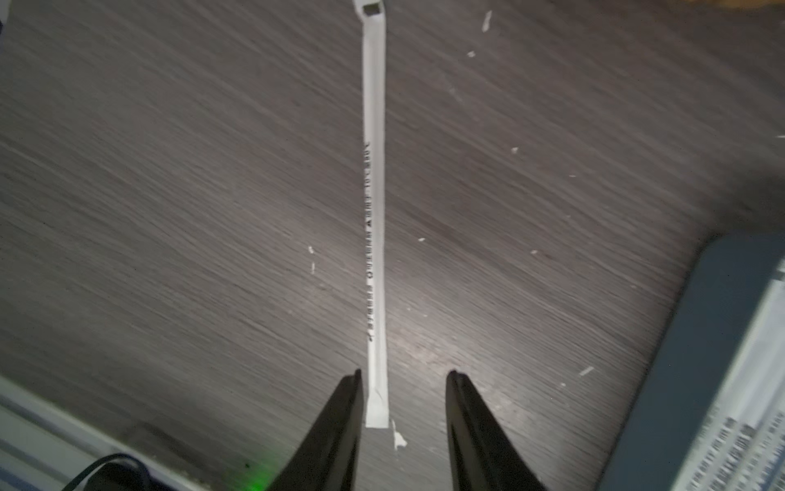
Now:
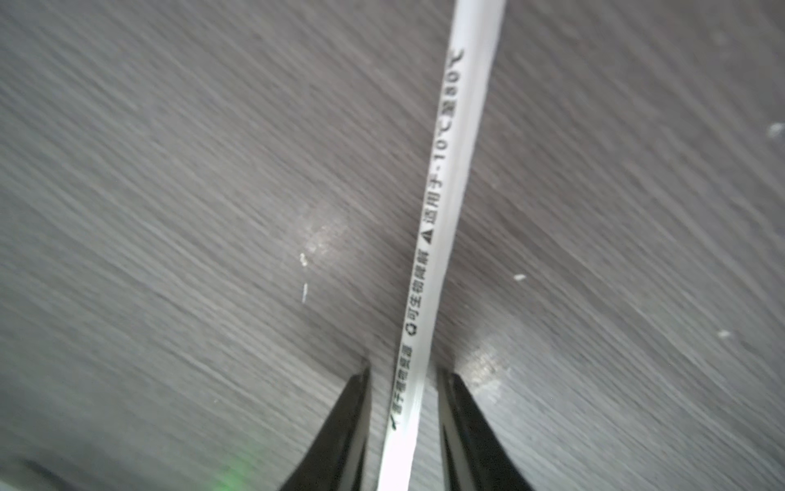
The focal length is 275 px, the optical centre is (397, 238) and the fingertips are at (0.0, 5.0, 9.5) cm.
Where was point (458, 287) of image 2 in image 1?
[392, 250]
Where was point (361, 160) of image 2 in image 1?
[334, 194]
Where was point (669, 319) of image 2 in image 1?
[503, 249]
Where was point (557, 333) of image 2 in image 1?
[449, 267]
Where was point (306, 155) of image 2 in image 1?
[308, 196]
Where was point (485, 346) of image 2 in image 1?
[414, 284]
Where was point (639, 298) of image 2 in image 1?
[484, 239]
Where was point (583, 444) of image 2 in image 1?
[485, 337]
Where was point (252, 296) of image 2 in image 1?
[285, 275]
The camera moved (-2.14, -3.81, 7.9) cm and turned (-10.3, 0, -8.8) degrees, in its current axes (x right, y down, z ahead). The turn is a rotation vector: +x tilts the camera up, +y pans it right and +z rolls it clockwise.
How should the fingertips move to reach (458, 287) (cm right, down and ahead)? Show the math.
Same point in image 1: (392, 250)
Lens distortion: small
Corrected for the turn = (392, 250) rotated by (10.3, 0, 8.8) degrees = (394, 200)
Parallax in y = 200 − 287 = -87 px
Pixels from centre = 200 − 238 = -38 px
Depth = (focal length × move down − pixels from centre × move ahead) / parallax = (275 × (-3.81) − (-38) × 7.9) / (-87) = (-1047.75 − (-300.2)) / (-87) = -747.55 / (-87) = 8.6 cm
Right of the camera = (x − centre x) × depth / focal length = (458 − 397) × 8.6 / 275 = 1.9 cm
Down from the camera = (y − centre y) × depth / focal length = (287 − 238) × 8.6 / 275 = 1.5 cm
From the fingertips = (right, down, depth) − fingertips = (1.9, 1.5, 8.6) − (0.0, 5.0, 9.5) = (1.9, -3.5, -0.9) cm
Would the fingertips close on that exact spot? no
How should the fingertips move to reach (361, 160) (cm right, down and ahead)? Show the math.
Same point in image 1: (334, 194)
Lens distortion: small, but non-square pixels can throw off triangulation
Estimated depth ≈ 7.8 cm
Right of the camera = (x − centre x) × depth / focal length = (361 − 397) × 7.8 / 275 = -1.0 cm
Down from the camera = (y − centre y) × depth / focal length = (160 − 238) × 7.8 / 275 = -2.2 cm
From the fingertips = (right, down, depth) − fingertips = (-1.0, -2.2, 7.8) − (0.0, 5.0, 9.5) = (-1.0, -7.2, -1.7) cm
Would the fingertips close on that exact spot? no
